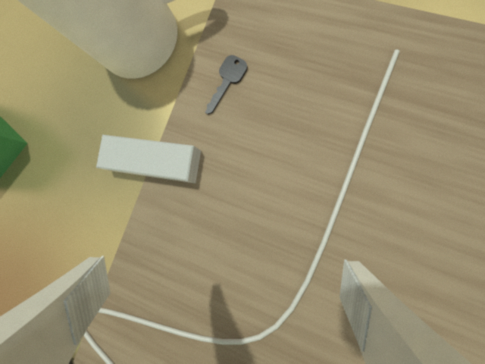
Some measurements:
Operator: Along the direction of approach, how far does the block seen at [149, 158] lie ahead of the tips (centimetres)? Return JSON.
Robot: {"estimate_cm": 11.0}
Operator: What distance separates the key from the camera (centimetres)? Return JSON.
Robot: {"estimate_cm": 22.6}
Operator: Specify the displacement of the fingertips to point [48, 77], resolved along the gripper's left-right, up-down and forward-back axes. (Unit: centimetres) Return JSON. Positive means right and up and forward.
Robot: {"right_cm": -16.9, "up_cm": 7.5, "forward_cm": 17.5}
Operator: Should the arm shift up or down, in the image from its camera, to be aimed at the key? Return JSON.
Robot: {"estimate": "up"}
